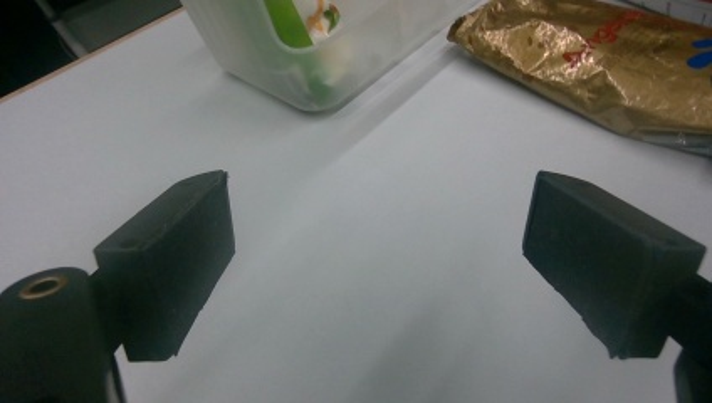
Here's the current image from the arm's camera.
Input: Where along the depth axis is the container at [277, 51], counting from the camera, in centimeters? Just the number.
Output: 20.0
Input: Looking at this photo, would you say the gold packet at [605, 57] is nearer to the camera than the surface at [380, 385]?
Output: no
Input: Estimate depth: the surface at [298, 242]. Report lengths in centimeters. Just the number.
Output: 18.1
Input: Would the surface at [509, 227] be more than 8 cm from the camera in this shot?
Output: yes
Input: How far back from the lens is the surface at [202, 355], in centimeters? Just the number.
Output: 15.2
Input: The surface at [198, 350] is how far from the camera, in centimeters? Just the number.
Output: 15.4
